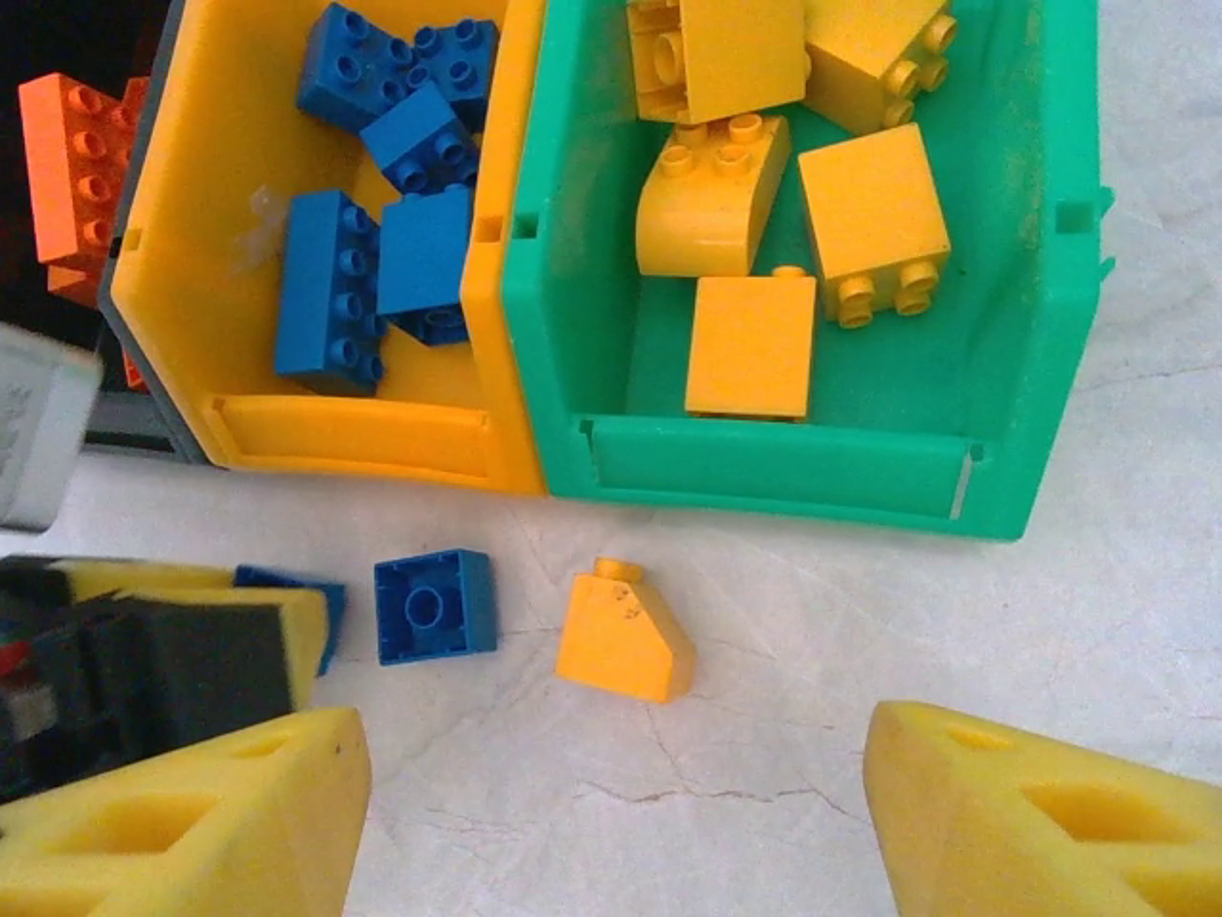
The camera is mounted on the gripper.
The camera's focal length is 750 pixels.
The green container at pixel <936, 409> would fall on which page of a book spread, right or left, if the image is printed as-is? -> Right.
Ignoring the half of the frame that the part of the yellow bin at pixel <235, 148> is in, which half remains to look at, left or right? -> Right.
